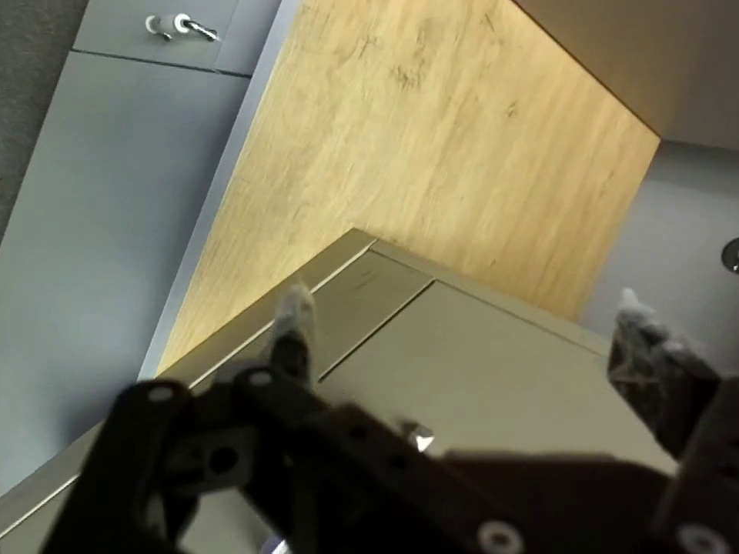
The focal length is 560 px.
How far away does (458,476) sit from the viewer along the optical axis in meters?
0.08

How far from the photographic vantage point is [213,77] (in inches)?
22.47

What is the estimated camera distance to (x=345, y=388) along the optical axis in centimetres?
42.7

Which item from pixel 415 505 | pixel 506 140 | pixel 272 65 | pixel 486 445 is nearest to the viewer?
pixel 415 505

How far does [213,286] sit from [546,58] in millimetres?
499

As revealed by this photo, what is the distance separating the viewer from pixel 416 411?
0.39m

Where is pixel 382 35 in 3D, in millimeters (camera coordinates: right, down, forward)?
(12, -232, 542)

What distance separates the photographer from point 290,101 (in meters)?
0.50

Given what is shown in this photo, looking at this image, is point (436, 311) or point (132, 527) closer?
point (132, 527)

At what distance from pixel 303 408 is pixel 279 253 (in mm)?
457

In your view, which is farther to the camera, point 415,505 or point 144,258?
point 144,258

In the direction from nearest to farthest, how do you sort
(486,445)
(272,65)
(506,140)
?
(486,445) < (272,65) < (506,140)

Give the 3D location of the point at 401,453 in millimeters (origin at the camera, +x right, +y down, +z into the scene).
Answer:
(5, 27, 87)

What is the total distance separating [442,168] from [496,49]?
145 millimetres

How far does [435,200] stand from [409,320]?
250 millimetres

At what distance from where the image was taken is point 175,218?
1.855 ft

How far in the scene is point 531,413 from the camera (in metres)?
0.35

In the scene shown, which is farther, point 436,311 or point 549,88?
point 549,88

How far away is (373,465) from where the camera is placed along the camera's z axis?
8.4 cm

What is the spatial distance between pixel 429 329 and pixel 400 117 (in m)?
0.26

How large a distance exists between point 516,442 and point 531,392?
0.04m

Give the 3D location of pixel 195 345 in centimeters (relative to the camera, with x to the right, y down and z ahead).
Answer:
(-16.4, 6.5, 52.5)

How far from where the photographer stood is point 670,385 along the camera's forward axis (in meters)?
0.14
